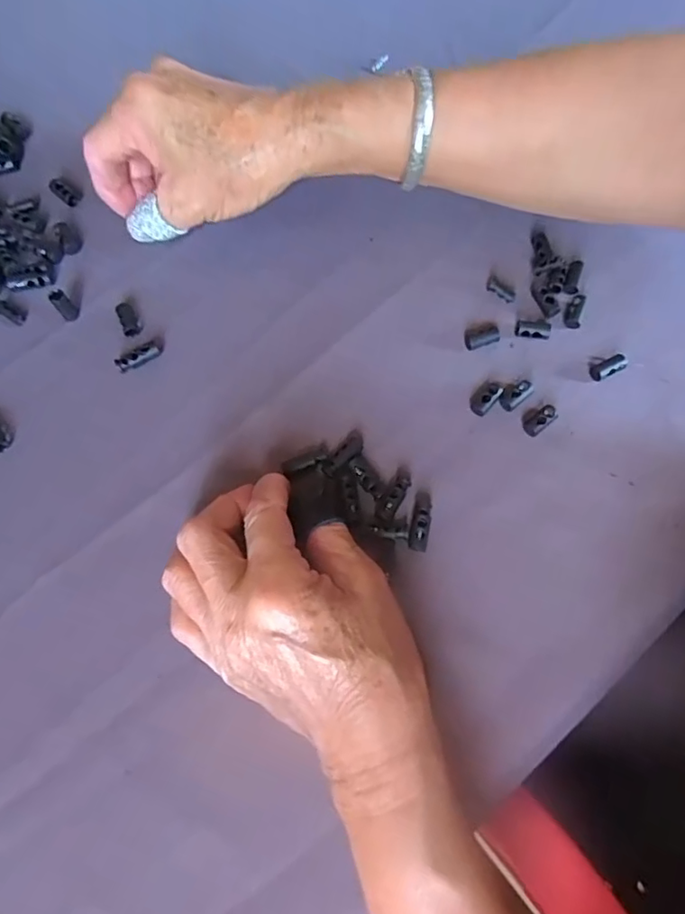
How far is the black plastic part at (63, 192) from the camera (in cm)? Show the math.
Endpoints: (52, 179), (80, 202)
Physical span ≈ 2.3 cm
Span in pixels = sqrt((80 - 52)^2 + (202 - 179)^2) = 36 px
Focal length ≈ 550 px
Depth = focal length * physical span / span in pixels = 550 * 2.3 / 36 = 35.1 cm
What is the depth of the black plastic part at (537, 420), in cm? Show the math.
Endpoints: (523, 430), (554, 406)
Physical span ≈ 2.1 cm
Span in pixels = sqrt((554 - 523)^2 + (430 - 406)^2) = 39 px
Depth = focal length * physical span / span in pixels = 550 * 2.1 / 39 = 29.6 cm
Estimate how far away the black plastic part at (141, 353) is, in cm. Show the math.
Endpoints: (116, 366), (163, 344)
Physical span ≈ 2.9 cm
Span in pixels = sqrt((163 - 116)^2 + (366 - 344)^2) = 52 px
Depth = focal length * physical span / span in pixels = 550 * 2.9 / 52 = 30.7 cm
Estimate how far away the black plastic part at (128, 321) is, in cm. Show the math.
Endpoints: (122, 301), (135, 336)
Physical span ≈ 2.1 cm
Span in pixels = sqrt((135 - 122)^2 + (336 - 301)^2) = 37 px
Depth = focal length * physical span / span in pixels = 550 * 2.1 / 37 = 31.2 cm
